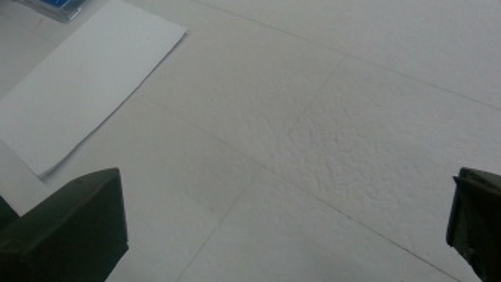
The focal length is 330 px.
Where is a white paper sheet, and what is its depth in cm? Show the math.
Location: (60, 101)
Edge pixels: (13, 147), (151, 15)
Span in pixels = sqrt((151 - 13)^2 + (147 - 15)^2) = 191 px
True span ≈ 14.4 cm
Distance = focal length * true span / span in pixels = 330 * 14.4 / 191 = 24.9 cm
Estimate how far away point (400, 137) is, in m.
0.179
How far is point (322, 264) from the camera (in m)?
0.157
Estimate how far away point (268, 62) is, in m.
0.222
